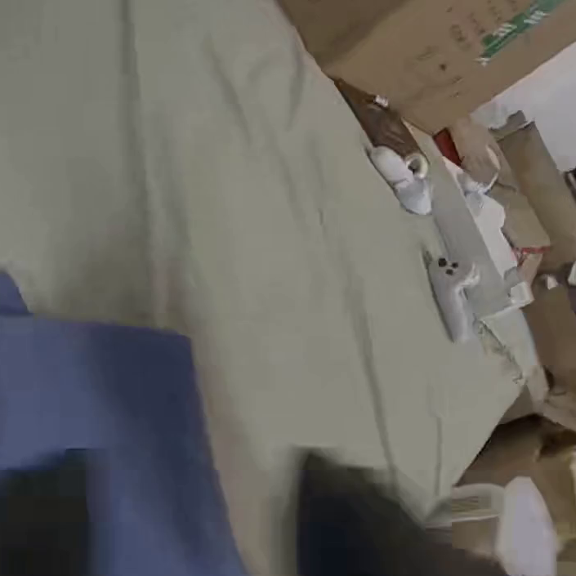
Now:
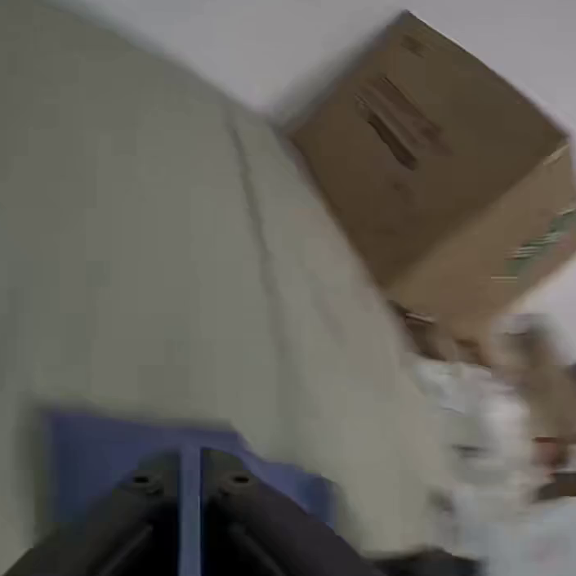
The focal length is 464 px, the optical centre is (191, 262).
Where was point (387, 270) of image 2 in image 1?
[328, 42]
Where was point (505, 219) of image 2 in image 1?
out of view
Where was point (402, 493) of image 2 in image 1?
[319, 331]
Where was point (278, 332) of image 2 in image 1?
[117, 112]
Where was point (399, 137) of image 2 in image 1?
out of view
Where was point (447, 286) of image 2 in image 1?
[407, 63]
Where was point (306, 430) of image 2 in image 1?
[146, 252]
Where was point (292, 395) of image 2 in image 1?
[127, 199]
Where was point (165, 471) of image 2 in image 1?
on the gripper
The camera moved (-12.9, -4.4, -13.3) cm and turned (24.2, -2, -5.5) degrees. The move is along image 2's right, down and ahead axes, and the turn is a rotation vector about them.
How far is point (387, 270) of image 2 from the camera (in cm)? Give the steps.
In image 1: (328, 42)
Lens distortion: too large to triangulate
Depth by eye: about 90.9 cm
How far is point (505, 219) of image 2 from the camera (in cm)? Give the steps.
In image 1: out of view, so can't triangulate
Depth by eye: about 77.4 cm
